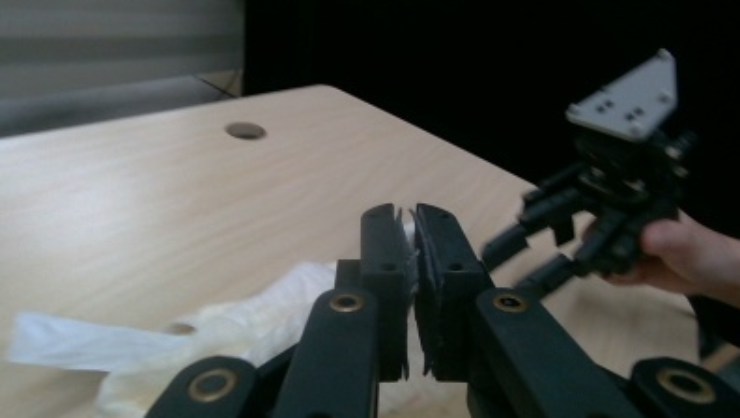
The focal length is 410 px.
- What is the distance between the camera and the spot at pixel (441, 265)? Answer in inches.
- 3.1 in
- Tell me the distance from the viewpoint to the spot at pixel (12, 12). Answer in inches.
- 44.4 in
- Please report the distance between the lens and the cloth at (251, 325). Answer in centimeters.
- 25.7 cm
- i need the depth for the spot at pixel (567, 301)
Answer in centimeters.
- 37.6 cm
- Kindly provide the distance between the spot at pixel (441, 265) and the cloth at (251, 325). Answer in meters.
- 0.209 m
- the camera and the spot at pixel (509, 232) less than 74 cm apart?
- Yes
